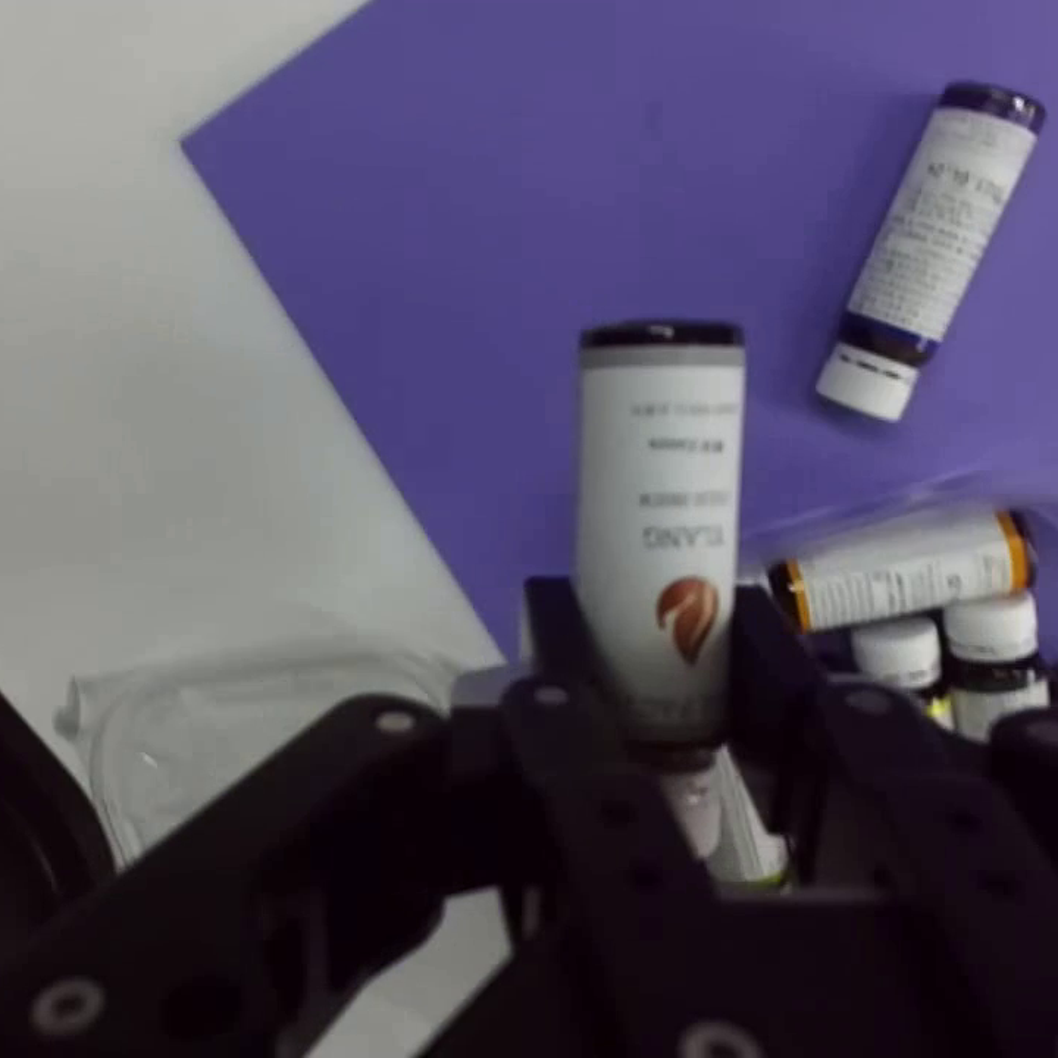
Query: What's the minimum gripper opening that fits around the bottle located at (659, 506), in mm?
Result: Around 22 millimetres
Query: Give the true size of the bottle located at (659, 506) along its longest axis. (Unit: mm)
Result: Around 58 millimetres
